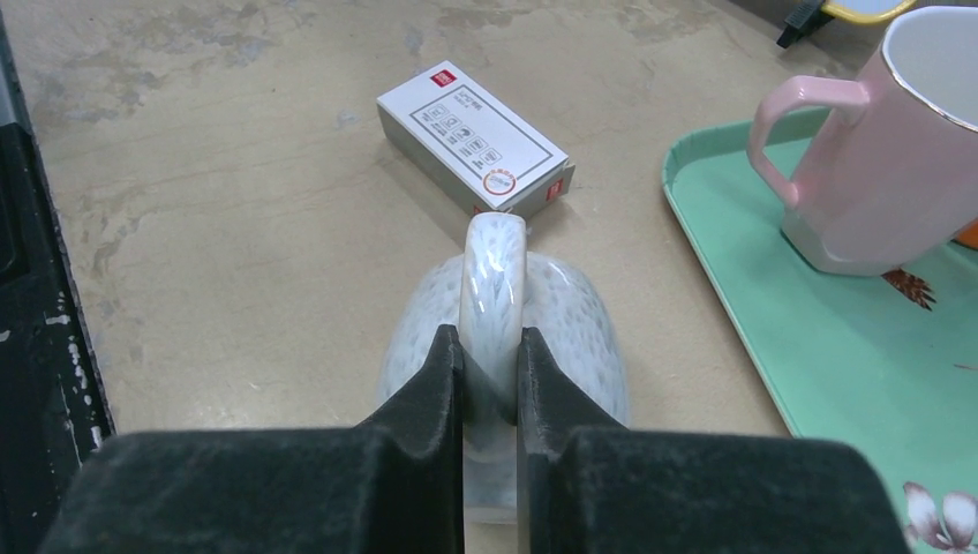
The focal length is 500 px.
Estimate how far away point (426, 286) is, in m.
0.195
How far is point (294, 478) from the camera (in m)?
0.032
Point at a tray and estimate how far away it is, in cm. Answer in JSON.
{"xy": [864, 358], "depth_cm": 25.3}
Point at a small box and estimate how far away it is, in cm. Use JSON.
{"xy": [501, 170], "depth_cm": 27.0}
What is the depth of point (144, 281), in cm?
27.6
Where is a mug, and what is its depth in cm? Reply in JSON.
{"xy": [878, 195], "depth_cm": 21.5}
